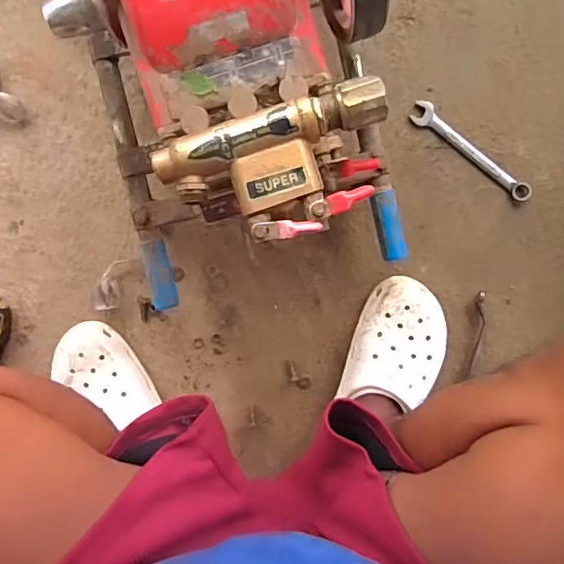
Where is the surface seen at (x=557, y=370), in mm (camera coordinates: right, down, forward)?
(144, 46, 273)

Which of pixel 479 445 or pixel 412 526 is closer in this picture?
pixel 479 445

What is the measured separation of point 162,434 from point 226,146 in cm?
24.2

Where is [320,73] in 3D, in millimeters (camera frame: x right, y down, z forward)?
(32, -170, 426)

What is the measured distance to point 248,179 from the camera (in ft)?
1.196

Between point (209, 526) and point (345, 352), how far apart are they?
32.5cm

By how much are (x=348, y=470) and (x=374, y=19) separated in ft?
1.172

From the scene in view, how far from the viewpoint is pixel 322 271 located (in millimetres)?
672

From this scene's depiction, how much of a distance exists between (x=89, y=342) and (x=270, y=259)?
0.244 meters

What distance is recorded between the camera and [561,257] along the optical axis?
0.670 metres

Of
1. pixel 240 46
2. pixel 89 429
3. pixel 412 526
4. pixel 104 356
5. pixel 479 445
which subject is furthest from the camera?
pixel 104 356

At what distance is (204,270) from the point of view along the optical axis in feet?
2.197

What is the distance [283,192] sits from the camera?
0.366 meters

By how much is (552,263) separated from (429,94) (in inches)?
10.52

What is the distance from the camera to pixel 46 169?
65.6 centimetres

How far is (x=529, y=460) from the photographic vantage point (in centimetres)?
24.9

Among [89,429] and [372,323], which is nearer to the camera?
[89,429]

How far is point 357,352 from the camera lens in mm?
645

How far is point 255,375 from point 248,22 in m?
0.424

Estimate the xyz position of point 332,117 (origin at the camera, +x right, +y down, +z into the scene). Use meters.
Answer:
(0.035, -0.114, 0.362)

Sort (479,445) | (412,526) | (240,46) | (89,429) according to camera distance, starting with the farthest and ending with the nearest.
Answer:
(240,46) > (89,429) > (412,526) > (479,445)

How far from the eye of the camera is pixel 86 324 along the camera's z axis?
25.47 inches

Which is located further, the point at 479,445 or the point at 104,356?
the point at 104,356
